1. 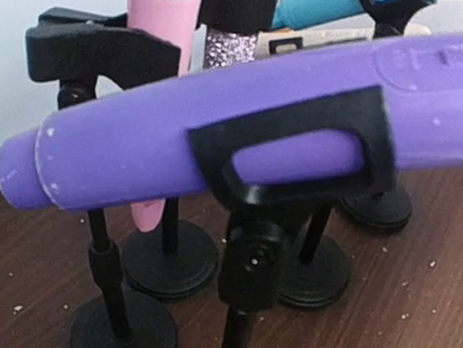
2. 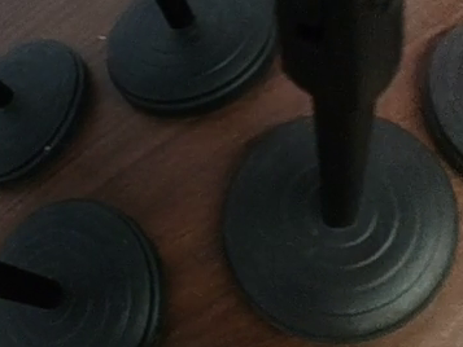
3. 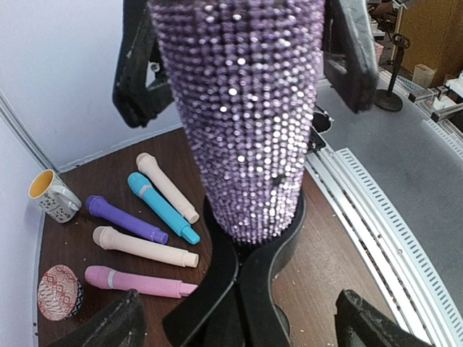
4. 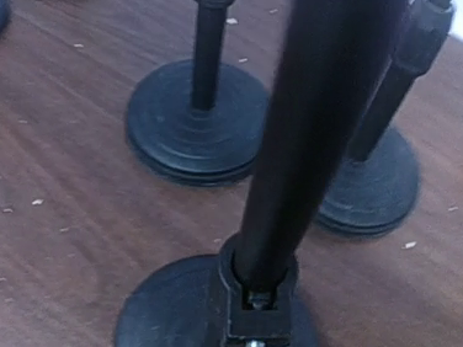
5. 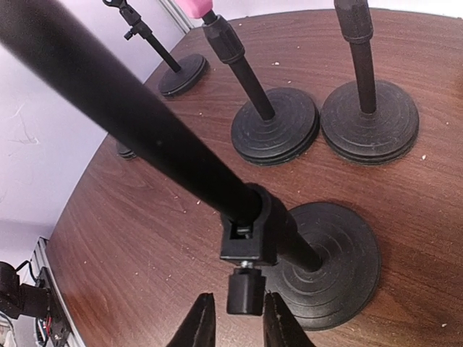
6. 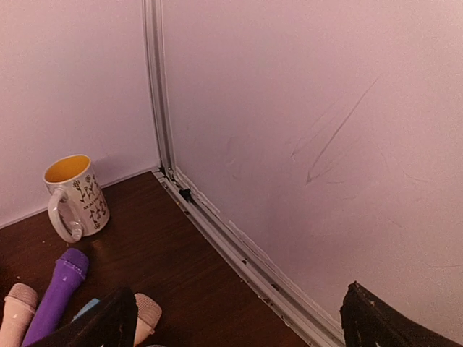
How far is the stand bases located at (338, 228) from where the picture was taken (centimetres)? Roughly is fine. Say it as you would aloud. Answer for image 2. Nineteen centimetres
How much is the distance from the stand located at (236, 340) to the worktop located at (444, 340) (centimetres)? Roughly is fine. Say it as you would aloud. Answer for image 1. Thirty-six centimetres
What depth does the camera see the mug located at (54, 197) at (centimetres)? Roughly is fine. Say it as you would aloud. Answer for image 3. Forty-five centimetres
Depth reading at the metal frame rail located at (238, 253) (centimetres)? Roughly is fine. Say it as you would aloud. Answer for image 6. Thirty-nine centimetres
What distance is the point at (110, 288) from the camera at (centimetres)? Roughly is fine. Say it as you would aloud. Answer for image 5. Twenty-nine centimetres
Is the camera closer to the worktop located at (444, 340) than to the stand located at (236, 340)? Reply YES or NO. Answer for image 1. NO
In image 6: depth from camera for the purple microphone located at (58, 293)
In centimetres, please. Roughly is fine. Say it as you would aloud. Twenty-three centimetres
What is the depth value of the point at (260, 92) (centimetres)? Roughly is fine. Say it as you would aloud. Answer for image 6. Twenty-seven centimetres
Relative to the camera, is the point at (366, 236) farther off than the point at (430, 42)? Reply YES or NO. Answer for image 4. YES
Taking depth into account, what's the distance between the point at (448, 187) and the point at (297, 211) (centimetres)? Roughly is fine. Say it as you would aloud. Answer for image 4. Twenty-eight centimetres
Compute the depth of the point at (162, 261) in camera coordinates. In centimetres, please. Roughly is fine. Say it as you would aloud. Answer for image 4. Twenty-four centimetres
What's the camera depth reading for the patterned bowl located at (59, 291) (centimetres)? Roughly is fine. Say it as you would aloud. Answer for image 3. Thirty-nine centimetres
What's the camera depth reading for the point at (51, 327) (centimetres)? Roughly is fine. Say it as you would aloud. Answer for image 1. Forty-one centimetres
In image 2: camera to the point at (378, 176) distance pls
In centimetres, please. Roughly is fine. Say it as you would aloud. Nineteen centimetres
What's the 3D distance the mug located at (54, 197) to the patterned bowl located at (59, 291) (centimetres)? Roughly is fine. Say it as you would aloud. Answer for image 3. Twenty-one centimetres
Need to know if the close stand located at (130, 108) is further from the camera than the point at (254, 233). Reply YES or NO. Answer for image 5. NO
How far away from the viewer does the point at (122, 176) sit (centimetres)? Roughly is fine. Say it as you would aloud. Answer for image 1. Eleven centimetres
